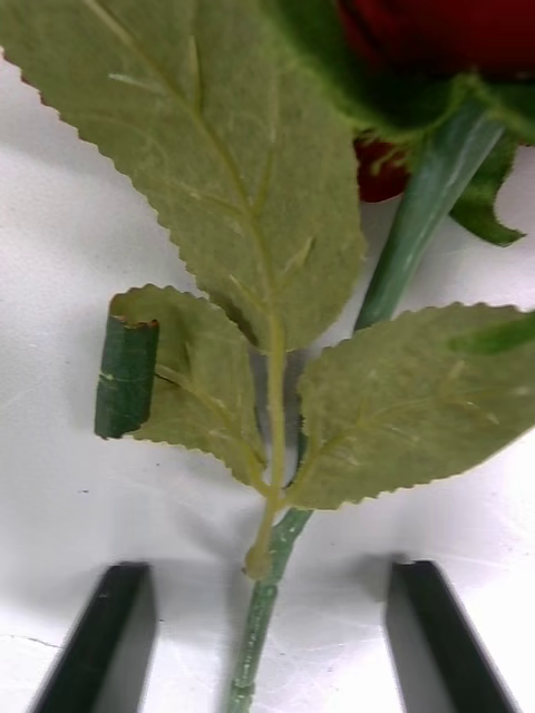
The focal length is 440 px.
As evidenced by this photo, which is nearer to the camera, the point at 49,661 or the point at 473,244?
the point at 473,244

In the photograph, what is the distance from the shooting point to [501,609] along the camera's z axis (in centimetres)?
10.6

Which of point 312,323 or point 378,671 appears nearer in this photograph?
point 312,323

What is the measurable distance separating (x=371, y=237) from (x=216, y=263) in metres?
0.030

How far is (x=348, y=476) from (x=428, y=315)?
0.108 ft

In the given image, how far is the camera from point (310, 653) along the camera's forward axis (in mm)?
107

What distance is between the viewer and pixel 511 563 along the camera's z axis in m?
0.102

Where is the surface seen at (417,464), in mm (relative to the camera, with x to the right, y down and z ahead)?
(28, 19, 78)

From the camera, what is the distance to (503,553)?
10.2cm

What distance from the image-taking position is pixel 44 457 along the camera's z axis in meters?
0.091

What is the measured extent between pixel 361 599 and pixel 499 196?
9.3cm

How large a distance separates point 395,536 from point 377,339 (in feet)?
0.173

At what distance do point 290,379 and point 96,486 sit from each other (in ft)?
0.155

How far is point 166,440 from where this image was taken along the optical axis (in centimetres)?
8.6

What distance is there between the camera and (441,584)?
9.6 centimetres

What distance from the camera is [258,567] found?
3.46 inches

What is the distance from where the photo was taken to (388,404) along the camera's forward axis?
0.246 ft

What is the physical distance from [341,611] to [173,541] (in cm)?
4.4

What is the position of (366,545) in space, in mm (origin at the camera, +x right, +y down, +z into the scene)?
(24, 43, 99)

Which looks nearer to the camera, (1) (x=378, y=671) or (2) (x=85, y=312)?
(2) (x=85, y=312)

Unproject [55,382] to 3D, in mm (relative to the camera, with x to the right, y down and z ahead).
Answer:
(-41, 5, 87)
